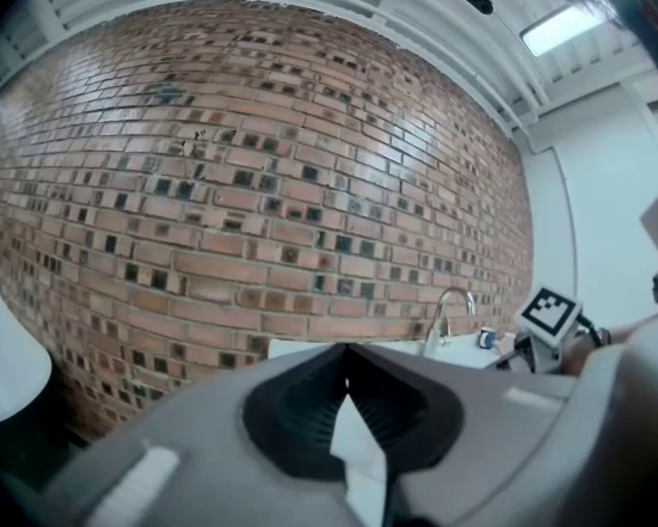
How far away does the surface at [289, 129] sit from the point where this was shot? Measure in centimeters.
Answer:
About 45.5 cm.
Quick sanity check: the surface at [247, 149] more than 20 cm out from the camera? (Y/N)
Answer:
Y
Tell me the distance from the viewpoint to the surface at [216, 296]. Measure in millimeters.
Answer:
410 mm from the camera.
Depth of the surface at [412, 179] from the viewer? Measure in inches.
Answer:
22.7 in.
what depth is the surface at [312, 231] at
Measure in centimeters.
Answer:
Around 47.8 cm.
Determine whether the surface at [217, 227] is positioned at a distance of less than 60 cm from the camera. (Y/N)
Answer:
Y
